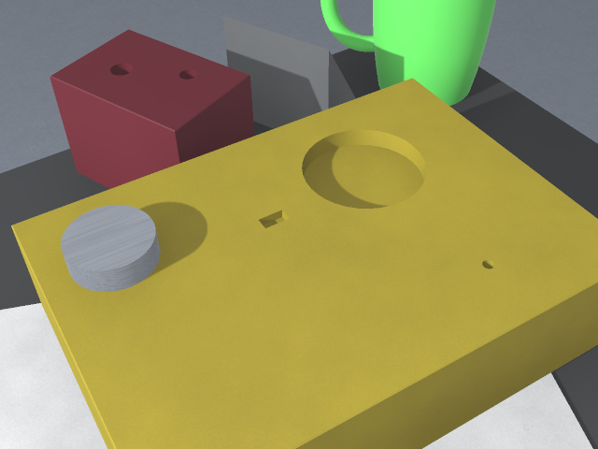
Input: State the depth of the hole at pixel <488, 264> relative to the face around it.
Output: 0.4 cm.
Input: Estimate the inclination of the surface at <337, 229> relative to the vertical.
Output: 90°.
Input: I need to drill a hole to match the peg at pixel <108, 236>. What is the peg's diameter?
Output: 3.6 cm.
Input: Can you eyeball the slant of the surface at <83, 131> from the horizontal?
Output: 90°.
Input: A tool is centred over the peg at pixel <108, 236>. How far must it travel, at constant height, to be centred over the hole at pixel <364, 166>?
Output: 11.4 cm.
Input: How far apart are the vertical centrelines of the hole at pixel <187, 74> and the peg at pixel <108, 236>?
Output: 11.7 cm.
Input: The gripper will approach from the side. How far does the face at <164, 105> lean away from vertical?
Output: 90°.
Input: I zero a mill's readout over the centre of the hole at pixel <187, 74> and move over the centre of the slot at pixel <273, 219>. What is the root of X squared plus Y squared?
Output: 10.5 cm.
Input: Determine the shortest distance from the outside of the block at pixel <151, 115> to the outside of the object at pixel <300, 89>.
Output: 3.6 cm.
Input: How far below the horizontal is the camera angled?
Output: 44°.
